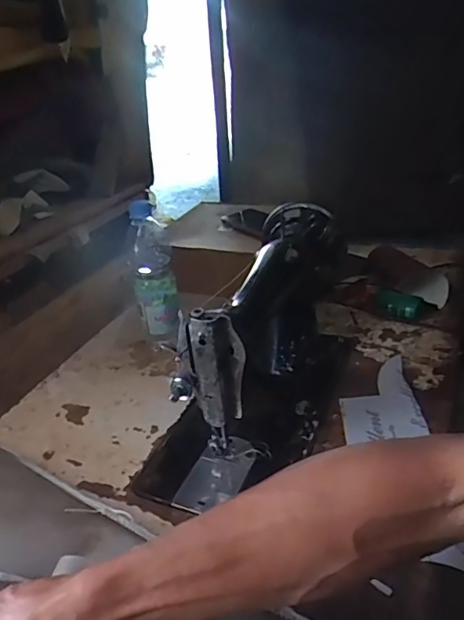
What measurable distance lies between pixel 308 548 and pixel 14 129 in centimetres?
101.4

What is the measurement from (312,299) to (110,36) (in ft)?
2.42

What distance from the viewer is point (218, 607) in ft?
1.02

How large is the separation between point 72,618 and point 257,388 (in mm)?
426

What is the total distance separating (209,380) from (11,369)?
1.924ft

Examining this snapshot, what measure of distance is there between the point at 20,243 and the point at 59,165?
26.7 cm

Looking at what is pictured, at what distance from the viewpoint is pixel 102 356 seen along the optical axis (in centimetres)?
80.4

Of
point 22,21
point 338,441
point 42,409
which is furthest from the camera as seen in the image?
point 22,21

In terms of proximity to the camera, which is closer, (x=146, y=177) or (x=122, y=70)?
(x=122, y=70)

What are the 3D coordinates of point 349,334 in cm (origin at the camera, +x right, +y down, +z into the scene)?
(19.1, 4.0, 80.7)

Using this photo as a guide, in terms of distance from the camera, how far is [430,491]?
0.30 meters

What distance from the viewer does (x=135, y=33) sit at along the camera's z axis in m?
1.04

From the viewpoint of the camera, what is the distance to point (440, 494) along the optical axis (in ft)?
1.00

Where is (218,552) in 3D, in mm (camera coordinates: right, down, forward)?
(-9, 151, 310)

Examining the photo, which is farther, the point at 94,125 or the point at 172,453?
the point at 94,125

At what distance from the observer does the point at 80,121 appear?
1104 millimetres

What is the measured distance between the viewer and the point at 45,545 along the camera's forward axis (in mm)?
453

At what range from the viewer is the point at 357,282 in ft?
2.98

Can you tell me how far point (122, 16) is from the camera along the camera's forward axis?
3.319 ft

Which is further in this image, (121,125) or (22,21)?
(121,125)

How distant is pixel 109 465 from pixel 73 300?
1.601 feet

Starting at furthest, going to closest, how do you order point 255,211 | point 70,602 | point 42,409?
point 255,211, point 42,409, point 70,602

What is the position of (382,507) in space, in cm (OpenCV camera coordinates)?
(9.3, 12.1, 30.6)
